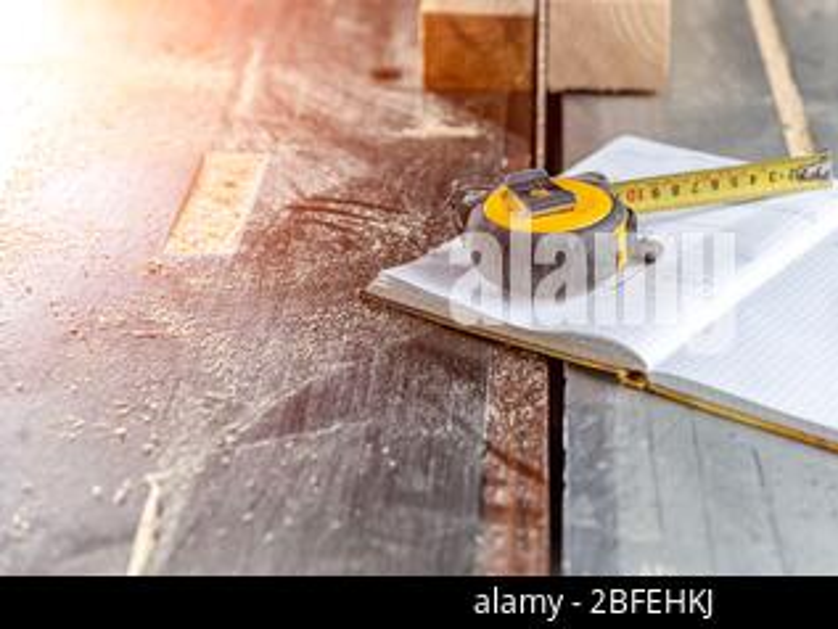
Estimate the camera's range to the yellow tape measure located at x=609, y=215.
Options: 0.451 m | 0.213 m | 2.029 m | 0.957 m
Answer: 0.957 m
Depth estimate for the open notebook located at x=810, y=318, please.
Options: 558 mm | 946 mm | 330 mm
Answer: 946 mm
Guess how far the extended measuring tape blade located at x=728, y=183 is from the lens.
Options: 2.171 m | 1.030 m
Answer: 1.030 m
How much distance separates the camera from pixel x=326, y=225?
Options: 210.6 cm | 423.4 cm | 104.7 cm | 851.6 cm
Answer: 104.7 cm
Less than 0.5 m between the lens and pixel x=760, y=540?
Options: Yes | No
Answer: No
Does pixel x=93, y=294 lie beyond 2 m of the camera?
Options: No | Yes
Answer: No
